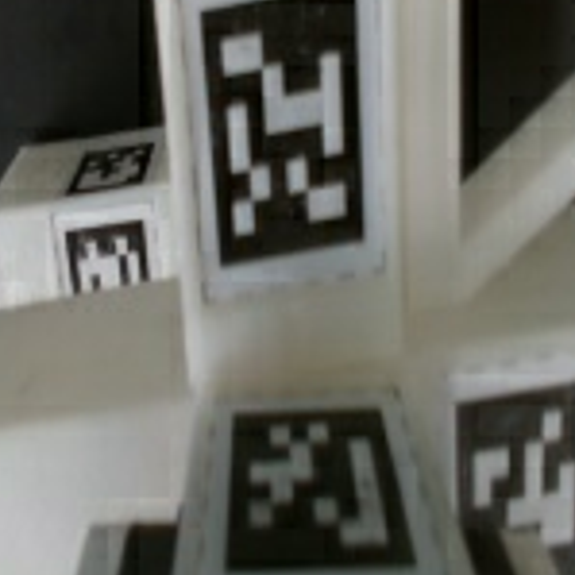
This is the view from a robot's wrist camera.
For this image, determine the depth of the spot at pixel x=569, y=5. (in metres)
approx. 0.18 m

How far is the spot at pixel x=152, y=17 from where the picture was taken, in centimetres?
approx. 17 cm

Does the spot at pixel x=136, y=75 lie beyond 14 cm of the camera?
yes

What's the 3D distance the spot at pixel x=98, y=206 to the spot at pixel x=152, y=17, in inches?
approx. 2 in

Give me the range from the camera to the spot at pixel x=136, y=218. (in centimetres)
approx. 14 cm

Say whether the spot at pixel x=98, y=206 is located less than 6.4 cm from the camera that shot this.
no

